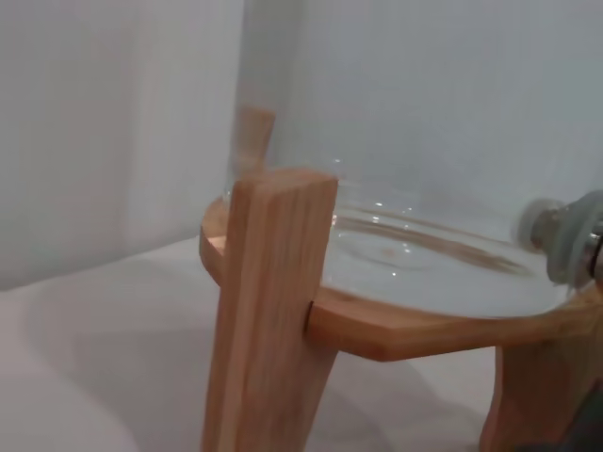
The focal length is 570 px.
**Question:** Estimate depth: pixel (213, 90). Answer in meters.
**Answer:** 0.456 m.

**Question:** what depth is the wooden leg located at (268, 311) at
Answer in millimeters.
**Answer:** 162 mm.

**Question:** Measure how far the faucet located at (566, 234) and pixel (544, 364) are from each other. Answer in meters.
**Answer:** 0.092 m.

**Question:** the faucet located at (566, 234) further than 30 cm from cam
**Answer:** No.

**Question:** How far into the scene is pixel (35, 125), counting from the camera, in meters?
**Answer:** 0.347 m.

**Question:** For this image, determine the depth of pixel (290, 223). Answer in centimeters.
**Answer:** 15.6 cm.

